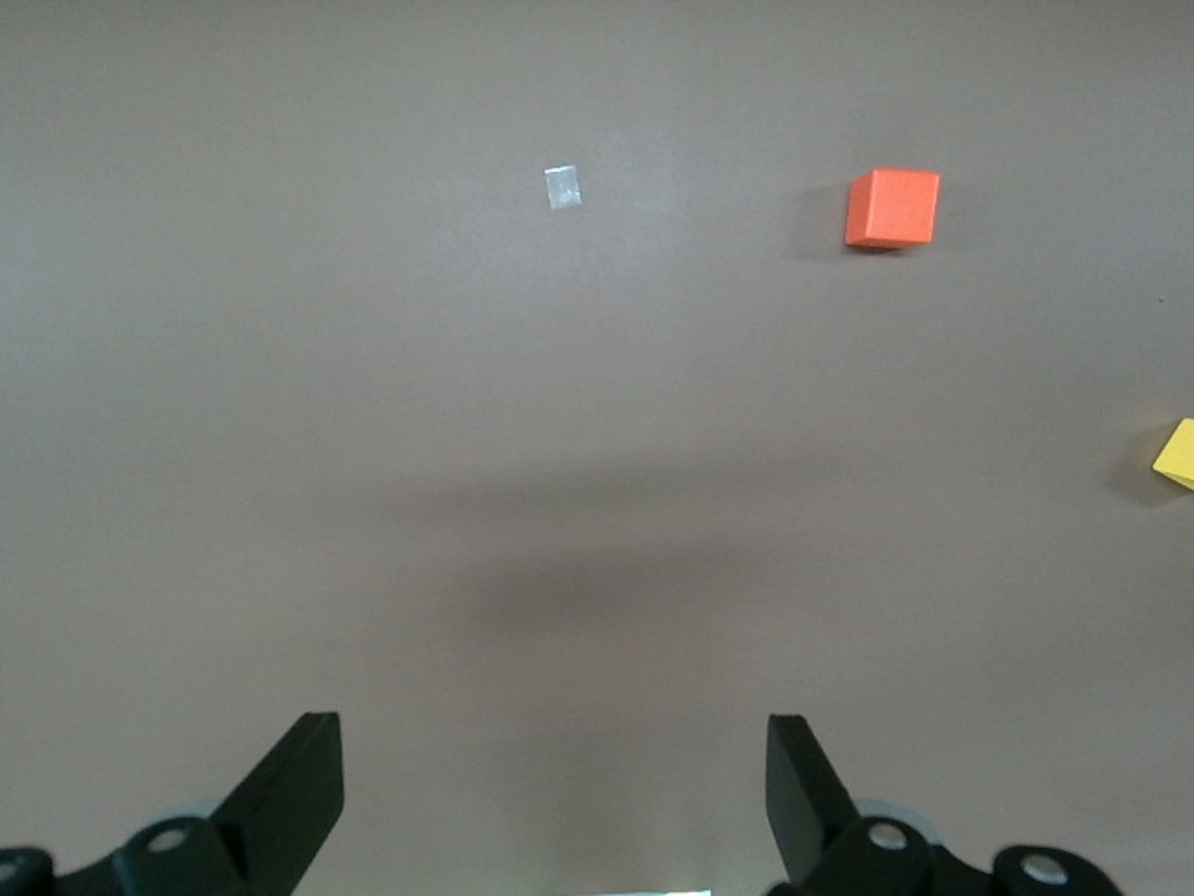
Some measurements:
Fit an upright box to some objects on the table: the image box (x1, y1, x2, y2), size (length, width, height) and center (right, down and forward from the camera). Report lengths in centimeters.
- red cube: [845, 168, 940, 248]; [5.9, 5.2, 5.0]; [21.4, -17.7, 54.1] cm

